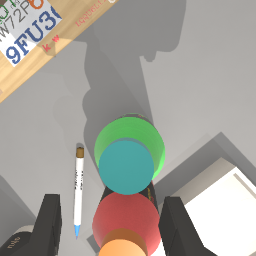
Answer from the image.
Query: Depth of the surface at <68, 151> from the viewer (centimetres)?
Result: Approximately 27.1 cm.
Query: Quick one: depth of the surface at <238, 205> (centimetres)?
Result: Approximately 26.6 cm.
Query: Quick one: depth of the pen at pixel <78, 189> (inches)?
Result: Approximately 10.5 in.
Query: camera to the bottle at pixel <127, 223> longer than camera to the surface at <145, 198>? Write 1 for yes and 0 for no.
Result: 0
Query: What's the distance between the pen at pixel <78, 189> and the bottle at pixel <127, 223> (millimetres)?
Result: Approximately 119 mm.
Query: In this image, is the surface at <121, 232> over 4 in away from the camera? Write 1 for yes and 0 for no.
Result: 1
